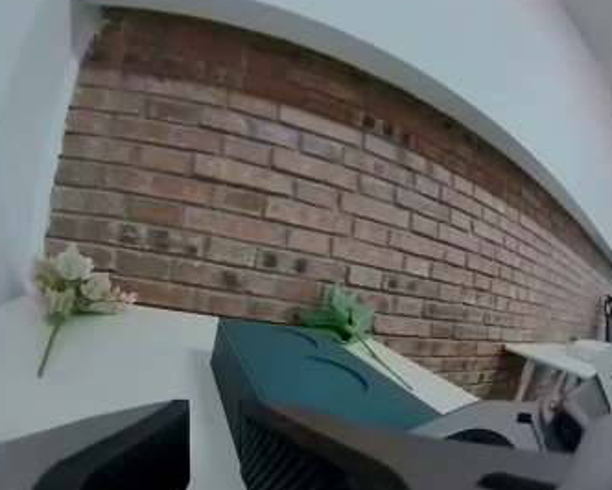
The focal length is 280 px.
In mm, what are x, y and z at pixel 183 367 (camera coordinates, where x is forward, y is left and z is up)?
(310, 150, -160)

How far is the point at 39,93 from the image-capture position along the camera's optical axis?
32.1 cm

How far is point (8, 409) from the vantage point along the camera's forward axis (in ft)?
0.371

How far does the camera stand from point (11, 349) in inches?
7.20

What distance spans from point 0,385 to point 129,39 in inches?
28.60

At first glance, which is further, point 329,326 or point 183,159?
point 329,326

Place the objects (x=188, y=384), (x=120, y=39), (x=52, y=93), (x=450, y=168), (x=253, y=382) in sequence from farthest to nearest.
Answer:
(x=450, y=168), (x=120, y=39), (x=52, y=93), (x=188, y=384), (x=253, y=382)

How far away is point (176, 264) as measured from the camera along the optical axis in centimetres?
53.7

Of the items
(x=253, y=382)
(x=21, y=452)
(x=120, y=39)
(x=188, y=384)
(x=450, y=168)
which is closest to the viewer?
(x=21, y=452)

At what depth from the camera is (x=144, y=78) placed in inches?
19.69

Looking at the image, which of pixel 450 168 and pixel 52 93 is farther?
pixel 450 168

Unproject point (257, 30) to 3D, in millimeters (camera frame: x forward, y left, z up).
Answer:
(555, 78, 494)

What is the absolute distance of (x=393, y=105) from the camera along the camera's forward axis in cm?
80.0

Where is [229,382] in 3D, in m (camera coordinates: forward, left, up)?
(0.248, 0.069, -0.137)

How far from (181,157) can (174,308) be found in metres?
0.333

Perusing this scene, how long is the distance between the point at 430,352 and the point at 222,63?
101.7cm

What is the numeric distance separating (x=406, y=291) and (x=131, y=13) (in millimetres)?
1030

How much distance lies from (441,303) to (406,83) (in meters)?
0.642

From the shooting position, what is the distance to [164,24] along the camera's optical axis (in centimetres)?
51.5

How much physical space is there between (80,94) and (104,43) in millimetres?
147

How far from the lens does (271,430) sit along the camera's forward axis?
0.264 ft

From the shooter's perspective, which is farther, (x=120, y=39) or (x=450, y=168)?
(x=450, y=168)

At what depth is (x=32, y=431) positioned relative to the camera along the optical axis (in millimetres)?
110
